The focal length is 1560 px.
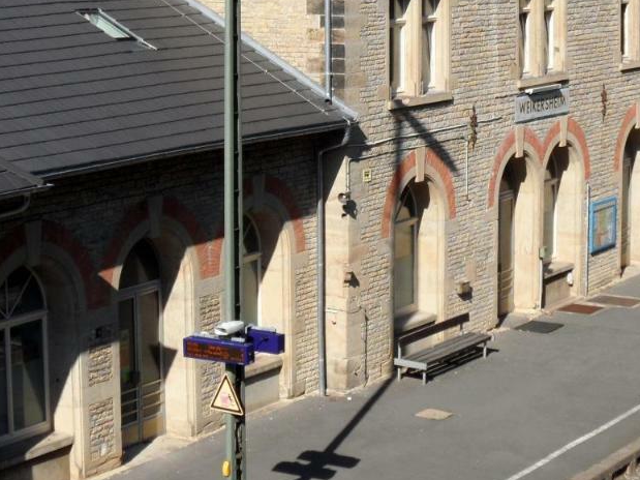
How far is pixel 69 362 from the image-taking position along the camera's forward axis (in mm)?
18753

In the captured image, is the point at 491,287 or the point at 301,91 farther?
the point at 491,287

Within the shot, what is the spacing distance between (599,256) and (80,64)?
13256 mm

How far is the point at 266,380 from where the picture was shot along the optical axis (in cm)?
2220

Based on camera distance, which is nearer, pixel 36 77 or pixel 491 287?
pixel 36 77

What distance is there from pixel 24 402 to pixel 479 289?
32.3 feet

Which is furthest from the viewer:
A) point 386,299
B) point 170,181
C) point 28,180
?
point 386,299

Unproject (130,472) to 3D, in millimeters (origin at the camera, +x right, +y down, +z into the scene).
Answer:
(-2336, 2864, 19528)

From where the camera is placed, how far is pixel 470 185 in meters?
25.6

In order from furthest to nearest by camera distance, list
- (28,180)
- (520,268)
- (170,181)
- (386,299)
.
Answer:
(520,268)
(386,299)
(170,181)
(28,180)

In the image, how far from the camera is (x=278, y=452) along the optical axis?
66.2 feet

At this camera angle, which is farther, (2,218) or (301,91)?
(301,91)

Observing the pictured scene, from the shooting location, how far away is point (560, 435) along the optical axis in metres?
21.0

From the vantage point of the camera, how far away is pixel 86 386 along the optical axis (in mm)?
18905

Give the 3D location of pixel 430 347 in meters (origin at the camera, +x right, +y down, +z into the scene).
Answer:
(1.77, 1.71, 24.96)

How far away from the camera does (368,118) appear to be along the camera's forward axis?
74.8ft

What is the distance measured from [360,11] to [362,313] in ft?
14.6

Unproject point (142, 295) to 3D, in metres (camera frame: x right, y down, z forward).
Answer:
(-2.29, 0.71, 20.23)

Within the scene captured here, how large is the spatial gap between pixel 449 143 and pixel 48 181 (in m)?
9.14

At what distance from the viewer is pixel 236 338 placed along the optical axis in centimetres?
1573

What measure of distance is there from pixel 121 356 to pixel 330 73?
16.8 feet

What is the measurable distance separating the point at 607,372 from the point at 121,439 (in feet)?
26.8

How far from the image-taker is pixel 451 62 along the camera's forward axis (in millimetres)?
24582
